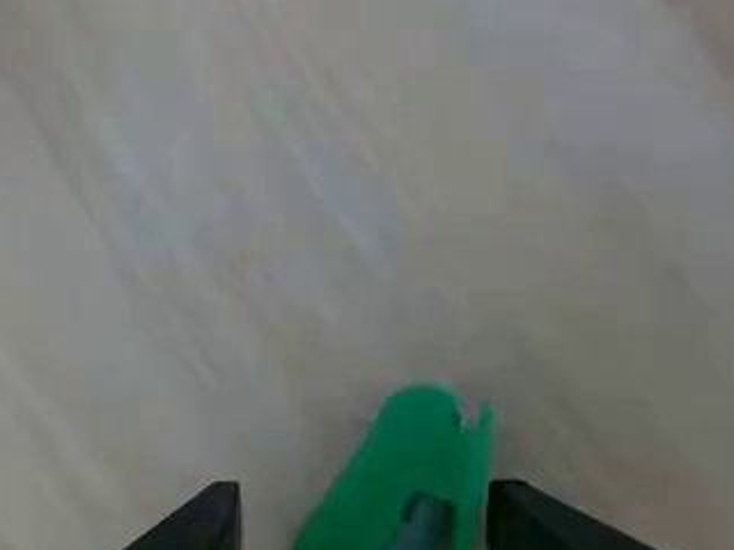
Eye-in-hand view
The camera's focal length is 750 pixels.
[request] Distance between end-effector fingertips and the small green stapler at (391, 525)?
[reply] It's 0.005 metres.
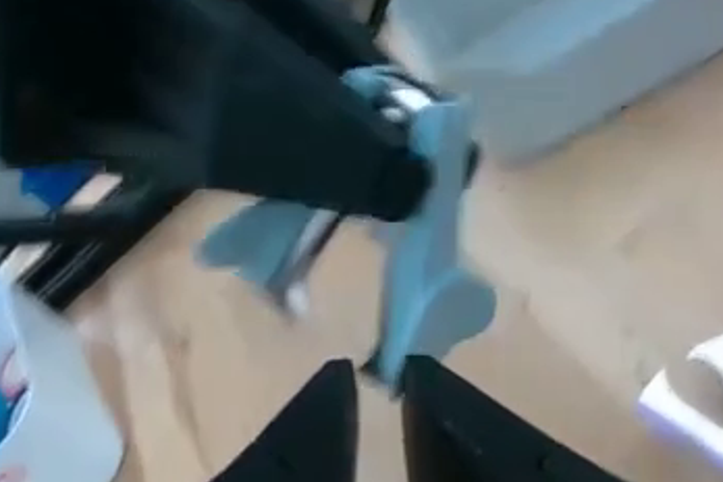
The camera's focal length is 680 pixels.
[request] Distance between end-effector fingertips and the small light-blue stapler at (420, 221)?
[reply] It's 0.027 metres.
